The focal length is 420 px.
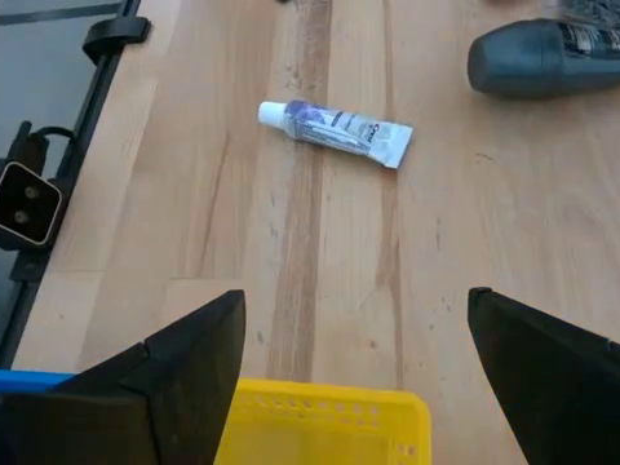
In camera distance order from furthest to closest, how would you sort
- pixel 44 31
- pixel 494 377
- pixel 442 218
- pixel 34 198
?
pixel 44 31 > pixel 34 198 > pixel 442 218 > pixel 494 377

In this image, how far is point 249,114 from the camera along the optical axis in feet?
1.010

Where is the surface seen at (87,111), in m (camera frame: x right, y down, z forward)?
(-0.181, -0.098, 0.339)

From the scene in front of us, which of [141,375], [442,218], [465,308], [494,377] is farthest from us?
[442,218]

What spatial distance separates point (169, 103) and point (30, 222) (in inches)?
5.18

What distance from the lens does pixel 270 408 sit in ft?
0.630

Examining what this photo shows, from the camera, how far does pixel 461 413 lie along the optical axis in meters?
0.200

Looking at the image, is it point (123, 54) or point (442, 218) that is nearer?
point (442, 218)

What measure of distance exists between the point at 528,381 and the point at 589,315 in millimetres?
163

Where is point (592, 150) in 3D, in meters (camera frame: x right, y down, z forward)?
(0.170, -0.050, 0.248)

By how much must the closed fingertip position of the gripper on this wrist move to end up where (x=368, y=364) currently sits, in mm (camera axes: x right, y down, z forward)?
(19, 50, 108)

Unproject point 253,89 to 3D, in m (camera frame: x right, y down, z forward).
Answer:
(-0.043, -0.109, 0.319)

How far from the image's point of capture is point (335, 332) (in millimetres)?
227

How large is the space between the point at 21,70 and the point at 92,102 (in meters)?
1.850

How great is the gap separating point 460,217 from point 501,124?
74mm

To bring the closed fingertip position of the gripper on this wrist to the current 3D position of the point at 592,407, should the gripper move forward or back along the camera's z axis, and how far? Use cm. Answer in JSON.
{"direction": "back", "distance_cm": 4.5}

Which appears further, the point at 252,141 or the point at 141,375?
the point at 252,141

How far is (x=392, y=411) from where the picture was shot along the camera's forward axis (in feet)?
0.533

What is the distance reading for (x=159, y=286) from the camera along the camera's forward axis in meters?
0.258

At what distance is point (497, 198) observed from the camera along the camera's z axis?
0.245 metres

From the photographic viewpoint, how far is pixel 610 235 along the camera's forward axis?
22.4 centimetres

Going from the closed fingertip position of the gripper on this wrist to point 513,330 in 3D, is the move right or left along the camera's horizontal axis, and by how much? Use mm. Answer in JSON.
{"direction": "right", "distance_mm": 30}

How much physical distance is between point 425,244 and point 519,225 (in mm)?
54

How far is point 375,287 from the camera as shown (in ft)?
0.771

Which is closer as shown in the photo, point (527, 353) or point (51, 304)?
point (527, 353)

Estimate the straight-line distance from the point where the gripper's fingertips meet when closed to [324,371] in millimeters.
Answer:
123
